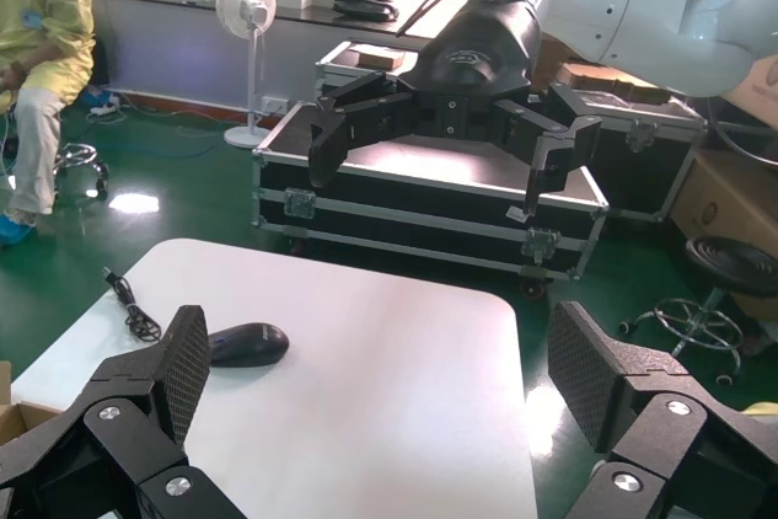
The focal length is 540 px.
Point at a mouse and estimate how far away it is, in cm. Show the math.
Position in the image: (247, 344)
Opposite edges: (249, 322), (249, 367)
Span in the image = 367 − 322 = 45 px
Real span ≈ 5.4 cm
Distance = focal length × real span / span in the image = 540 × 5.4 / 45 = 64.8 cm
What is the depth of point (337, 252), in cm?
218.3
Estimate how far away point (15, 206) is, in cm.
210.6
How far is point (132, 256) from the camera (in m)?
2.126
